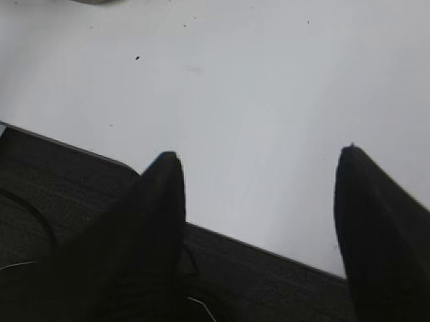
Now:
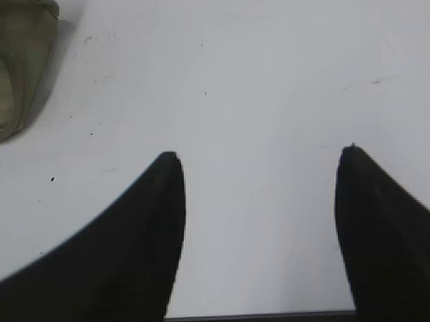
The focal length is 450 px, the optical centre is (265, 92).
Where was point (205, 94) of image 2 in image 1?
[307, 20]
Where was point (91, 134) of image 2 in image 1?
[184, 25]
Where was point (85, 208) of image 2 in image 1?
[161, 97]
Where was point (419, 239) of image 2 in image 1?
on the gripper
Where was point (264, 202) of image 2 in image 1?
hidden
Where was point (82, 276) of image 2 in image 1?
on the gripper
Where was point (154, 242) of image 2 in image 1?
on the gripper
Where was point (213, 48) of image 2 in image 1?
out of view
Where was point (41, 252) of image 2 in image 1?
[111, 124]
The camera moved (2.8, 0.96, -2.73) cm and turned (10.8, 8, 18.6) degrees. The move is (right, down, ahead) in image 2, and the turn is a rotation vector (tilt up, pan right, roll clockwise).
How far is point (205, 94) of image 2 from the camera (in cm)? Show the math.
Match in image 1: (307, 20)
Lens distortion: small
With the camera's turn undone = (307, 20) rotated by (-10.8, -8, -18.6) degrees = (234, 105)
Disparity in x = 234 - 205 = 29 px
Pixels from centre = 234 - 265 = -31 px
Depth = (focal length × move right - pixels from centre × move ahead) / disparity = (450 × 2.8 - (-31) × (-2.73)) / 29 = (1260 - 84.63) / 29 = 1175.37 / 29 = 40.5 cm
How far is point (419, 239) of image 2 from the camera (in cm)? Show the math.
Match in image 1: it moves with the camera, so can't triangulate
Depth ≈ 7.7 cm
